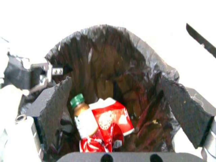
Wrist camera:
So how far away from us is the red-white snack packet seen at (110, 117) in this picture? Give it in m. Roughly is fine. That's 0.32 metres.
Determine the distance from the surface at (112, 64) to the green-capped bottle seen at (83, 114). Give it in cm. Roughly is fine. They're about 13 centimetres apart.
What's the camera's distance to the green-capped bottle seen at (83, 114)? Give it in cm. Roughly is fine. The green-capped bottle seen at (83, 114) sits about 30 centimetres away.
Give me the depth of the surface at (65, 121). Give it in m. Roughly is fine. Looks like 0.29 metres.
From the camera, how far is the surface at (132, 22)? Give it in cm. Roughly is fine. About 66 centimetres from the camera.
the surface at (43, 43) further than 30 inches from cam no
